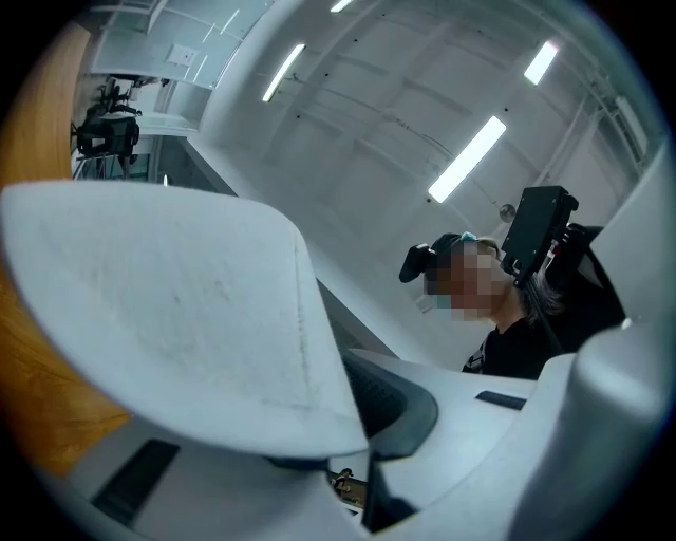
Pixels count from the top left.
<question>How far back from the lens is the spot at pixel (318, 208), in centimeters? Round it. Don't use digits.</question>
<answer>two hundred sixty-eight centimetres</answer>
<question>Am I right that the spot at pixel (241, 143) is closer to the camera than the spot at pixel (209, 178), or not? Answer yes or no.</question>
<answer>no</answer>
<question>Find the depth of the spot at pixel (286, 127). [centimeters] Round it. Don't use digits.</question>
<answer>two hundred forty-three centimetres</answer>
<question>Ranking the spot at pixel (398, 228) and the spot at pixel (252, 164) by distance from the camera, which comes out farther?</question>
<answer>the spot at pixel (252, 164)</answer>
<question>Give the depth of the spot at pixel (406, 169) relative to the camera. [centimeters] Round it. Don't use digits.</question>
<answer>two hundred centimetres</answer>
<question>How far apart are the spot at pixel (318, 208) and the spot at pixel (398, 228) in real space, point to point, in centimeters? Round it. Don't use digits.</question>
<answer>one hundred forty centimetres</answer>
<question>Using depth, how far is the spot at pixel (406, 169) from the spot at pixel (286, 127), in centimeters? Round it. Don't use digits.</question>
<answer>two hundred forty-five centimetres</answer>
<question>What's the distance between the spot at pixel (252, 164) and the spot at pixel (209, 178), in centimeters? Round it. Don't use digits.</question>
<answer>one hundred twenty-two centimetres</answer>
